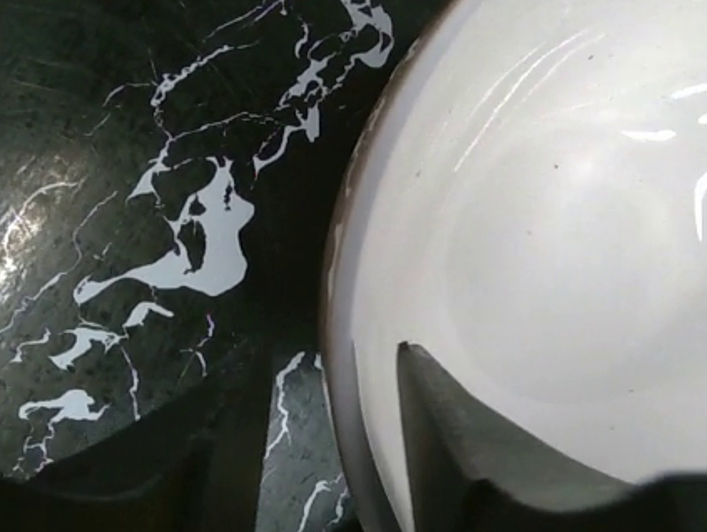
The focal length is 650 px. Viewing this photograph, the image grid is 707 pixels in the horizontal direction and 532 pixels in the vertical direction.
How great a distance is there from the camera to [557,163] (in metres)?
0.180

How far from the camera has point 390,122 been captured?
0.398 ft

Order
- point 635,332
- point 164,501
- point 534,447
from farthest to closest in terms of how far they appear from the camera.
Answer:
point 635,332, point 534,447, point 164,501

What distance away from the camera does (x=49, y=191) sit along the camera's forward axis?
17.8cm

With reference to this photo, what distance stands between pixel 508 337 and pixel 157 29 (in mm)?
131

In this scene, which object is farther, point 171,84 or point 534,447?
point 171,84

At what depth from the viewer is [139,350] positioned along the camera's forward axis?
0.189 metres

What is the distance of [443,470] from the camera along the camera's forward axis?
91mm

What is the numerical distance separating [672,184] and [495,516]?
0.509ft

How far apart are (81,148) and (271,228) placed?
5.7cm

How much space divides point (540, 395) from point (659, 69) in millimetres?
95

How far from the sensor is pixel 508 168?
175 mm

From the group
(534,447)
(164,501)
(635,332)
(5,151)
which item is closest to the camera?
(164,501)

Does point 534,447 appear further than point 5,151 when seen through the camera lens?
No

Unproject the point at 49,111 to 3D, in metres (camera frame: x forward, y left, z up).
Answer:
(0.175, 0.083, 0.042)

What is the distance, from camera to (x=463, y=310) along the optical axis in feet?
0.590

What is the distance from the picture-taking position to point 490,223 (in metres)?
0.178

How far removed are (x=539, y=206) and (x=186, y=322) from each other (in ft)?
0.350

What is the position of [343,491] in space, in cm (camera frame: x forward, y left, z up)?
(21.0, 0.3, -7.3)

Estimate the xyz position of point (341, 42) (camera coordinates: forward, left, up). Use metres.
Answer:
(0.191, 0.003, 0.065)

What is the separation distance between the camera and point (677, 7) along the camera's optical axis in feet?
0.521

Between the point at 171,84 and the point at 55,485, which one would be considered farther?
the point at 171,84

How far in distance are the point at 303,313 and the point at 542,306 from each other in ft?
0.232
